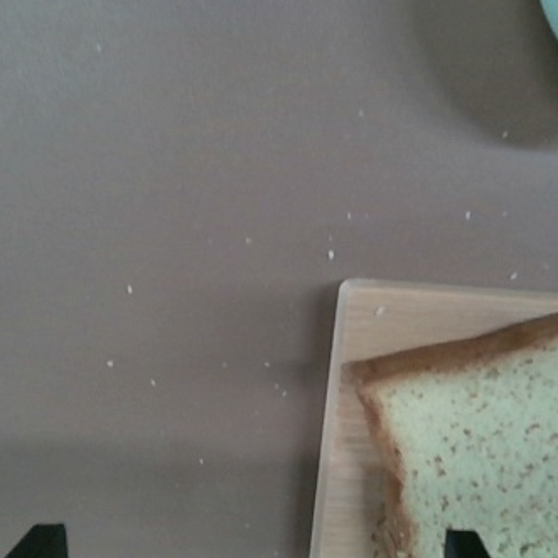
Input: If the gripper swept sideways toward the speckled tan bread slice at <520, 435>, which of its sides, left or right, would the gripper reach first, as seen from the camera?
Output: left
Input: With x increasing rightward, is the step dx from the speckled tan bread slice at <520, 435> to the image centre positive?
Output: no
